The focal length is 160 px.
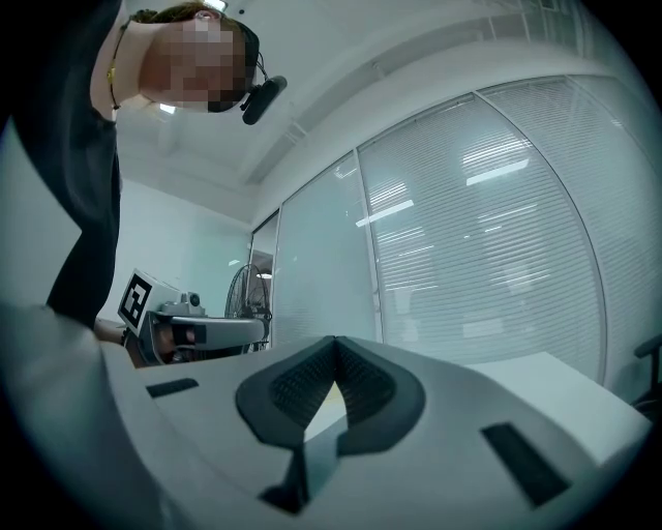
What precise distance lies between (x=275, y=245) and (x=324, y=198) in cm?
76.8

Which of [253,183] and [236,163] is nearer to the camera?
[236,163]

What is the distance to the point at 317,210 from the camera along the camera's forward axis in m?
1.320

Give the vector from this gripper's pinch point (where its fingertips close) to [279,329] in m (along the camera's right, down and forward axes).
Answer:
(-0.485, 0.567, 1.201)

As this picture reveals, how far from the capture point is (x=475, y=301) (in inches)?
19.65

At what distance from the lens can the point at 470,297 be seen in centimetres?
51.7

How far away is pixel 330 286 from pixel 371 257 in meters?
0.347

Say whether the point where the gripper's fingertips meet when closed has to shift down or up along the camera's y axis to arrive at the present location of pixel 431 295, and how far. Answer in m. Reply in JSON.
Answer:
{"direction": "down", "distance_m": 0.101}

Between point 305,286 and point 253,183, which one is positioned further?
point 253,183

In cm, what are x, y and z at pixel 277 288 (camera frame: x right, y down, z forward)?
(-54.8, 26.2, 145.7)

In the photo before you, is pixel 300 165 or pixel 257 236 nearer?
pixel 300 165

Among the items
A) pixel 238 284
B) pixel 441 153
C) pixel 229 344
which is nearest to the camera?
pixel 229 344

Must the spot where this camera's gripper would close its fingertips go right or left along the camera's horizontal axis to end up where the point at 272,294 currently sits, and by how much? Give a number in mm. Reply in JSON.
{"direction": "left", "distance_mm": 614}

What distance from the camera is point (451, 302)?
56.5 centimetres

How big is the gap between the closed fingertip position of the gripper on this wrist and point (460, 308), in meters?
0.700

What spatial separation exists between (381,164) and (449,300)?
3.194 feet

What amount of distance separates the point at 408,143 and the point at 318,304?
1300mm

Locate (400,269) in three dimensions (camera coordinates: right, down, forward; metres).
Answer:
(0.337, 0.042, 0.754)

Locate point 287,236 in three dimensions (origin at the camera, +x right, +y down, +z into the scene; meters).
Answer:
(-0.483, -0.255, 1.554)

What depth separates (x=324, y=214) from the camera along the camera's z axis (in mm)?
1244

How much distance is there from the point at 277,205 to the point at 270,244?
1.676ft

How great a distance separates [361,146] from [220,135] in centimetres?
224.2

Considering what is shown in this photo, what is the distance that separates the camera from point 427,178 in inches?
29.28

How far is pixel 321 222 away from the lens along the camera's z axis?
124.6 cm

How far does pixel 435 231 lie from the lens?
673mm

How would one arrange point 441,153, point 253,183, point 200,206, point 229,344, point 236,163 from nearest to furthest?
point 229,344
point 441,153
point 200,206
point 236,163
point 253,183

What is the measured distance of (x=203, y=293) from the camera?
5.318ft
